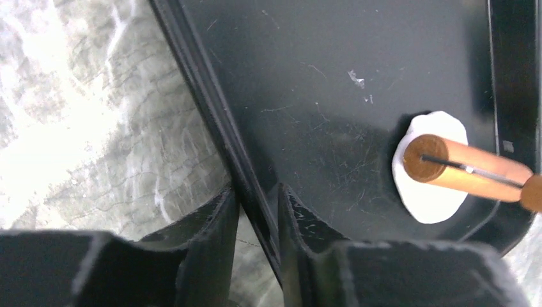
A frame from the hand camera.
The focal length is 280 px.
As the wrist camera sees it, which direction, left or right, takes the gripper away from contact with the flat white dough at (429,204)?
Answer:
left
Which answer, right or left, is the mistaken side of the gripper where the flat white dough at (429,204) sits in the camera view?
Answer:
left
